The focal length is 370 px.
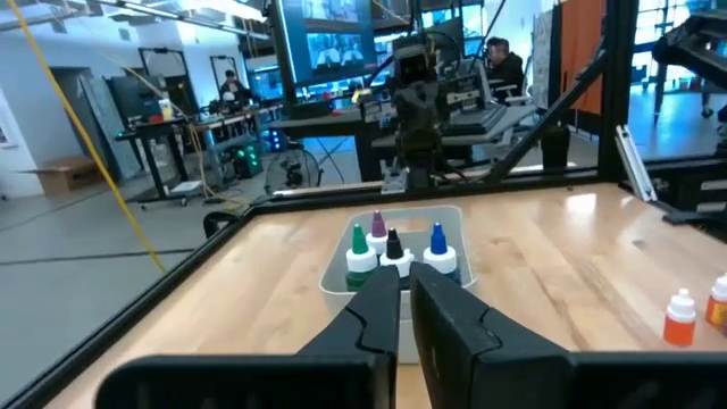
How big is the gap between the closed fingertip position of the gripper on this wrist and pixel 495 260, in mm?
412

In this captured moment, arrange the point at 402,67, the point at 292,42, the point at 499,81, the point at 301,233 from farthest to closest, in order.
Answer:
the point at 499,81, the point at 292,42, the point at 301,233, the point at 402,67

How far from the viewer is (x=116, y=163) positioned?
4.91 meters

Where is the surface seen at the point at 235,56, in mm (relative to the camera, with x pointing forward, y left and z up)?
(5197, 1856, 2163)

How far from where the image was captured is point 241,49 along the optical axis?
5.18 metres

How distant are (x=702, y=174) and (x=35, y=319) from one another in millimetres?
3132

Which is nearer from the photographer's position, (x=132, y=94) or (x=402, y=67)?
(x=402, y=67)

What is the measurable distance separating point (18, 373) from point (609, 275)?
246.5 cm

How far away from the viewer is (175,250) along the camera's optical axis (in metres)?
2.93

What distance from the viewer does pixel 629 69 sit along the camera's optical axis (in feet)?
2.10

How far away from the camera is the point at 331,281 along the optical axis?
0.36m

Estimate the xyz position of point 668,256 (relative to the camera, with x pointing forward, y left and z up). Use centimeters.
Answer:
(43.5, -36.1, -5.7)

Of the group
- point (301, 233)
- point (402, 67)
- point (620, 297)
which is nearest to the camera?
point (620, 297)

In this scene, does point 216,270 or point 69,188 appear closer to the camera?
point 216,270

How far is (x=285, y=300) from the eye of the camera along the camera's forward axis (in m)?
0.47

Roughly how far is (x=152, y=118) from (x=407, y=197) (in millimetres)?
4199

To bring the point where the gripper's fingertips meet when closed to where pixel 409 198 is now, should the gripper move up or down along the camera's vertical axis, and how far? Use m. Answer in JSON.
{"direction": "up", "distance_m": 0.040}

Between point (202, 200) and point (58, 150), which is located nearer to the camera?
point (202, 200)

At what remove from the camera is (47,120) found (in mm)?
5118

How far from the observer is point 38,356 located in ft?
6.11

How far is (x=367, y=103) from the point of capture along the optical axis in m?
0.54

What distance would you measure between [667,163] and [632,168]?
5.86 inches

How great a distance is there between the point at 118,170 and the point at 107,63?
1.43 m

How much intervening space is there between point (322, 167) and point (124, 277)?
1.89m

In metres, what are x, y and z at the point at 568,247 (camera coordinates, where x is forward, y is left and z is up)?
(0.491, -0.271, -0.052)

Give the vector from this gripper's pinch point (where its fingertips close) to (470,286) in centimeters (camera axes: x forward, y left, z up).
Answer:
(18.5, -7.4, -4.4)

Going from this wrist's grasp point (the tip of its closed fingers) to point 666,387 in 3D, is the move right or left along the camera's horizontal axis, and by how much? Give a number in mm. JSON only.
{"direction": "right", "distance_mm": 20}
